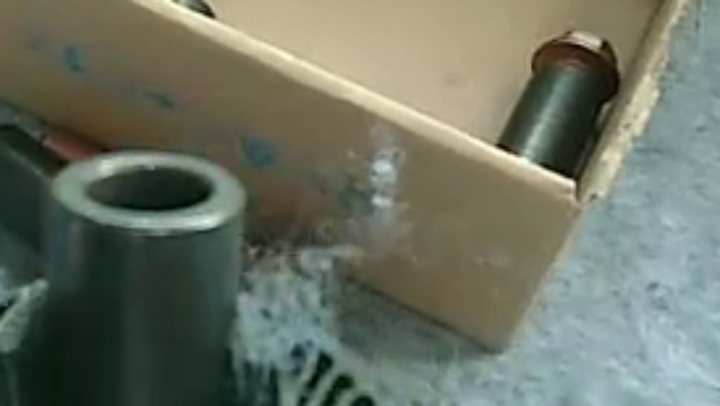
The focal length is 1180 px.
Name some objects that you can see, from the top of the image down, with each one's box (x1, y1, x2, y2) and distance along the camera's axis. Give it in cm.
1. copper bolt: [531, 29, 621, 100], 28.0 cm
2. copper bolt: [37, 126, 105, 162], 26.7 cm

